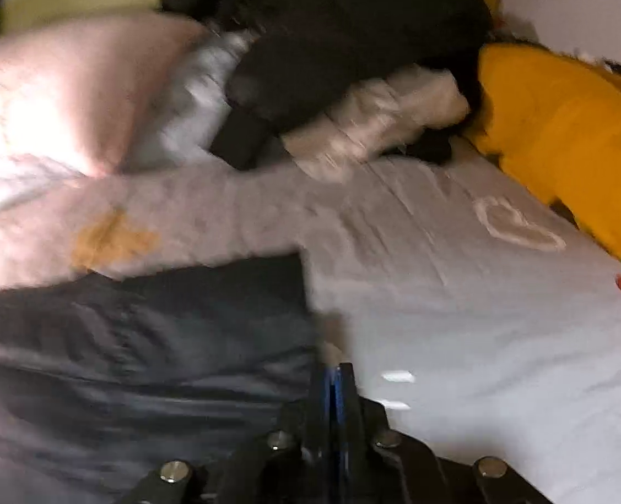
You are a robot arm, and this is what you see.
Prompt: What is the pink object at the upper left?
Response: Pillow

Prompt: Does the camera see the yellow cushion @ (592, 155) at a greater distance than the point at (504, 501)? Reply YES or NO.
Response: YES

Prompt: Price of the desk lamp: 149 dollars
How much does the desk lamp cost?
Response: 149 dollars

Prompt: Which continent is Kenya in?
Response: Africa

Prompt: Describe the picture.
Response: A robot gripper points over a bed with a pale patterned sheet, where dark fabric, a pillow and a pile of clothes or cloth are lying.

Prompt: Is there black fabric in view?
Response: Yes, there is.

